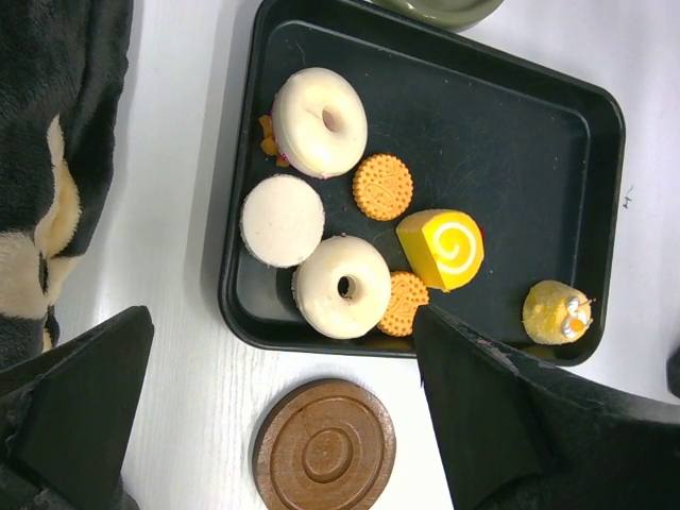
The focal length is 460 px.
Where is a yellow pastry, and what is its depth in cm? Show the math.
Location: (438, 233)
Edges: (429, 210), (460, 286)
Size in pixels = √((460 − 429)² + (286 − 210)²) = 82 px
Real size ≈ 6.0 cm
Depth = focal length × real size / size in pixels = 460 × 6.0 / 82 = 33.7 cm
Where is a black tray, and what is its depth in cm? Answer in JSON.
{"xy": [504, 132], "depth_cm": 38.5}
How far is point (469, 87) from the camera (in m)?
0.371
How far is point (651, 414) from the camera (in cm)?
6.2
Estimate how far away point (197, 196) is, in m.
0.300
